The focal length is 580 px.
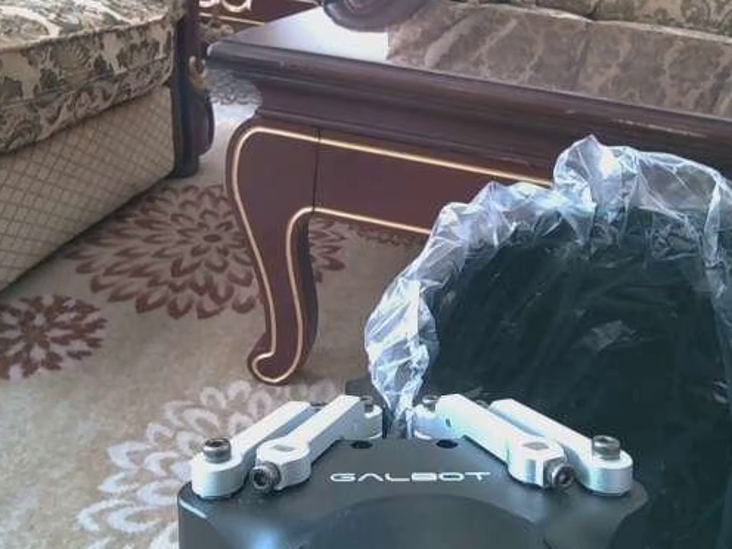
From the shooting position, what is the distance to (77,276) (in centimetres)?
110.6

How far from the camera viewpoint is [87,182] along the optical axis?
112.6cm

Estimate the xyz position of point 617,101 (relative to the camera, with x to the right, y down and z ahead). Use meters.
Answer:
(0.257, -0.177, 0.589)

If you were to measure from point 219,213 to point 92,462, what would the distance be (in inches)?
29.38

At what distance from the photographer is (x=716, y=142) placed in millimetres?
578

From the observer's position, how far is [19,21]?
87.7cm

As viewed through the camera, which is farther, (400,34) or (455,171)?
(400,34)

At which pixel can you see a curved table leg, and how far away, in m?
(282, 291), 0.831 m

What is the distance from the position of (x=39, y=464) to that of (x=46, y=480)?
3.0 centimetres

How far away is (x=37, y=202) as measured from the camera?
1.00 meters

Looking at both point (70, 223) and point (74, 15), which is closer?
point (74, 15)

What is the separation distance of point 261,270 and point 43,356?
1.316 feet

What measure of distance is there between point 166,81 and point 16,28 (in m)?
0.47

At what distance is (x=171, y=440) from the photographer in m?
0.81

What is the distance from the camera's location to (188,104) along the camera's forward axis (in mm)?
1420

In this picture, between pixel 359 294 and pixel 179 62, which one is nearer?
pixel 359 294

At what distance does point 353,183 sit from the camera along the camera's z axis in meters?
0.72

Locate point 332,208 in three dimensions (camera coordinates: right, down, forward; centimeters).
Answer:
(-4.3, -8.4, 74.4)
